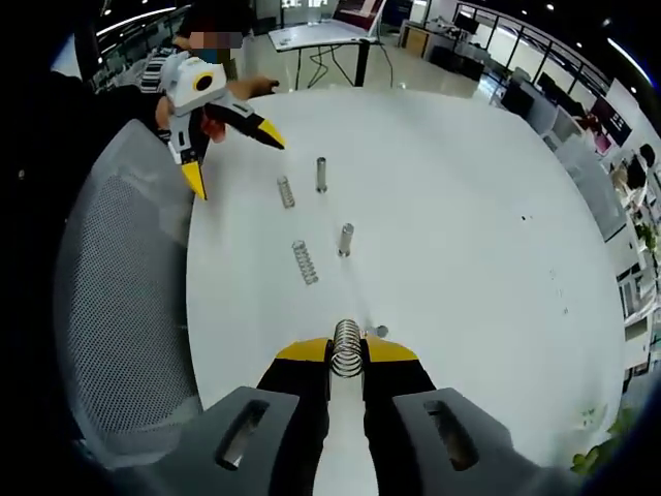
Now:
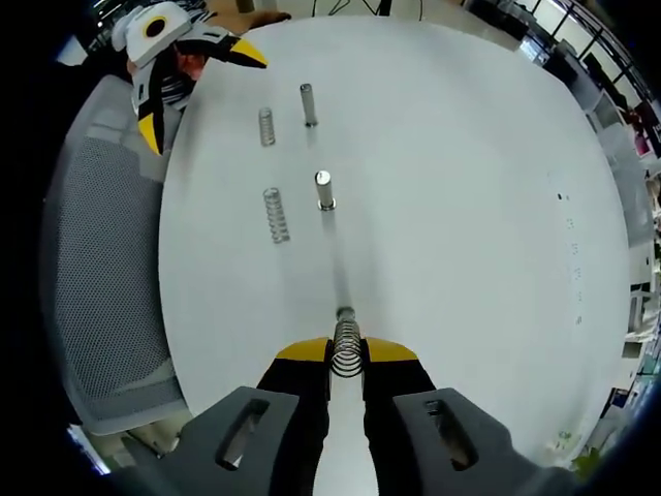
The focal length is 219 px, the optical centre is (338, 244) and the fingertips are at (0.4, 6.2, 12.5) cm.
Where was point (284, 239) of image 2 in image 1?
[314, 280]
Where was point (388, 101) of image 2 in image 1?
[379, 167]
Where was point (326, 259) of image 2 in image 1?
[350, 296]
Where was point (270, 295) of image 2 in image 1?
[305, 326]
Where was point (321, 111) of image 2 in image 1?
[329, 177]
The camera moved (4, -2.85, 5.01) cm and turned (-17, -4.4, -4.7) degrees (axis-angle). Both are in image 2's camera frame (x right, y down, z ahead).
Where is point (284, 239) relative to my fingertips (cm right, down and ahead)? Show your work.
In image 1: (314, 280)
Lens distortion: small
With the camera's turn undone = (314, 280) rotated by (17, 4.4, 4.7) degrees = (331, 213)
Shift in x = 331 - 284 = 47 px
Pixels from centre = 331 - 338 = -7 px
Depth = (focal length * move right - pixels from centre * move ahead) / shift = (219 * 4 - (-7) * 5.01) / 47 = (876 - (-35.07)) / 47 = 911.07 / 47 = 19.4 cm
Right of the camera = (x - centre x) * depth / focal length = (284 - 338) * 19.4 / 219 = -4.8 cm
Down from the camera = (y - centre y) * depth / focal length = (239 - 244) * 19.4 / 219 = -0.4 cm
From the fingertips = (right, down, depth) - fingertips = (-4.8, -0.4, 19.4) - (0.4, 6.2, 12.5) = (-5.2, -6.6, 6.9) cm
Between the fingers? no
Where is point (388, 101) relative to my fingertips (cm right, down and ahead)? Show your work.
In image 1: (379, 167)
Lens distortion: too large to triangulate
Depth by eye ~ 22.7 cm
Right of the camera ~ 6.2 cm
Down from the camera ~ -17.8 cm
From the fingertips = (right, down, depth) - fingertips = (6.2, -17.8, 22.7) - (0.4, 6.2, 12.5) = (5.8, -24.0, 10.2) cm
Between the fingers? no
